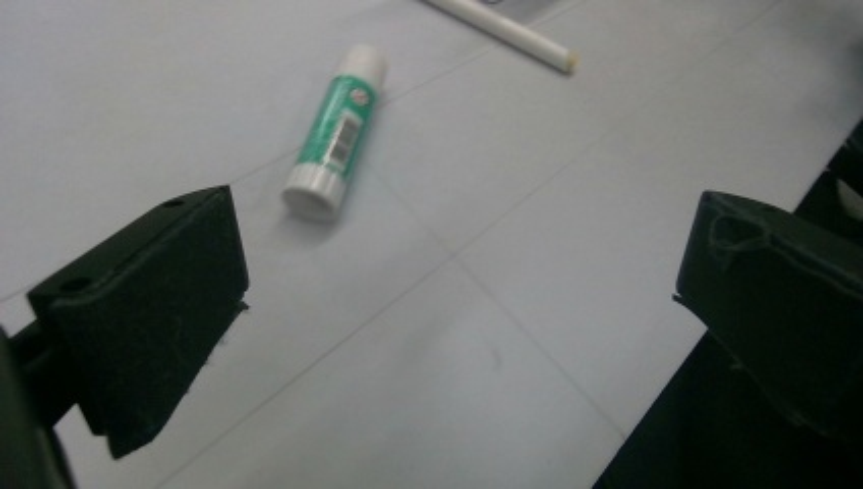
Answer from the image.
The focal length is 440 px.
Judging by the image, how wide do you think the green-and-white glue stick near x=318, y=178 is?
Answer: Around 2.2 cm across.
Which object has the greater depth, the green-and-white glue stick near x=318, y=178 or the white stick near x=499, y=21?
Answer: The white stick, I'd say.
